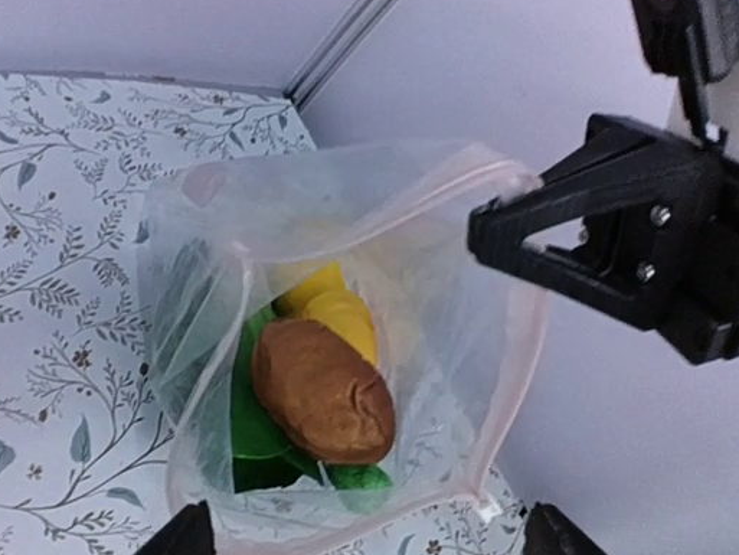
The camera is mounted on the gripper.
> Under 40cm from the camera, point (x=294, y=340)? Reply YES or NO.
YES.
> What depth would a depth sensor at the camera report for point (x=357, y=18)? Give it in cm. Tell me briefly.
Estimated at 59cm.
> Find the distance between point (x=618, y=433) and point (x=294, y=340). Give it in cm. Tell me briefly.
It's about 45cm.
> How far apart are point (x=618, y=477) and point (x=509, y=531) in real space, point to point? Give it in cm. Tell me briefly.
~15cm
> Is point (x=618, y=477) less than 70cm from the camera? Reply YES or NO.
YES.
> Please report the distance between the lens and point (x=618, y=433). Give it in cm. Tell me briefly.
Its depth is about 50cm.
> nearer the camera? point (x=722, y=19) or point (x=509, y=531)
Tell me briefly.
Point (x=722, y=19) is nearer the lens.
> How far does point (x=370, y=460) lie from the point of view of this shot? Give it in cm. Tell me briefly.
Depth: 23cm.
